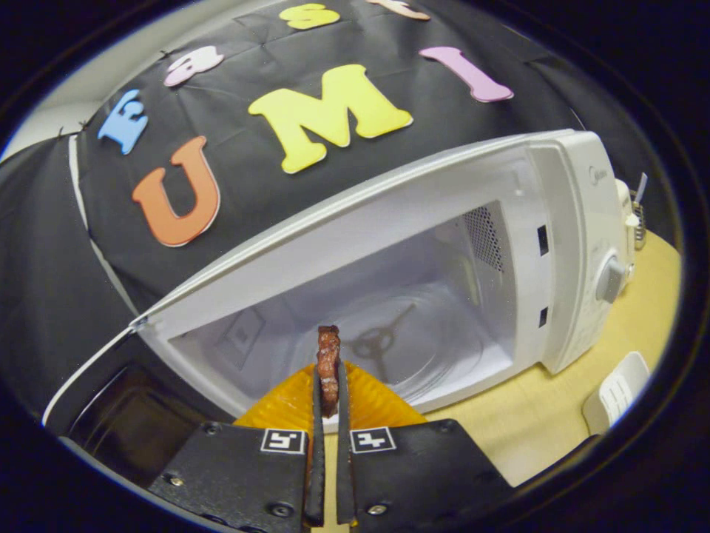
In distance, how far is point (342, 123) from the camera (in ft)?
1.590

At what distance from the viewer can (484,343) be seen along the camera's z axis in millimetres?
226

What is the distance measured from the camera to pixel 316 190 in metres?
0.535

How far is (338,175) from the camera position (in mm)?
524

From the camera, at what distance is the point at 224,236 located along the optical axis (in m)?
0.547

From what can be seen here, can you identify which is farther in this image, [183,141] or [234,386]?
[183,141]

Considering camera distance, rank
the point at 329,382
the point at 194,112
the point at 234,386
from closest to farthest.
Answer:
the point at 329,382, the point at 234,386, the point at 194,112

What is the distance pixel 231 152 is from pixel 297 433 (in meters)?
0.652

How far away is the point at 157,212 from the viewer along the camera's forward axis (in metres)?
0.497

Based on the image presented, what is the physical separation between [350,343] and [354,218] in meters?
0.260

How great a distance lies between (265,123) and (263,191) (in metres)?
0.215

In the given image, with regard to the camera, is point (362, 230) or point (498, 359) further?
point (498, 359)

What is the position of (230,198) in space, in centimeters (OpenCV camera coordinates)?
(-31.0, -20.2, 52.1)

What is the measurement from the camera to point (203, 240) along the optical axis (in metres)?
0.546

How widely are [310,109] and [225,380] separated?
0.649 meters

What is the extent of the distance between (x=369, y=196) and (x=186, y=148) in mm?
651

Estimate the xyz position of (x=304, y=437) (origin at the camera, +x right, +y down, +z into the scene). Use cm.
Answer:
(-1.4, 6.5, 5.9)

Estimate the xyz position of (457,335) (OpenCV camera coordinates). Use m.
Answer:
(0.126, 0.092, 0.257)

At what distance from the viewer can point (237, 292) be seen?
137mm

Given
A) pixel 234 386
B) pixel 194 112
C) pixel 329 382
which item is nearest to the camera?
pixel 329 382

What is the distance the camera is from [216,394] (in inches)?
6.58

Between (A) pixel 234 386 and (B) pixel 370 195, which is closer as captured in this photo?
(B) pixel 370 195
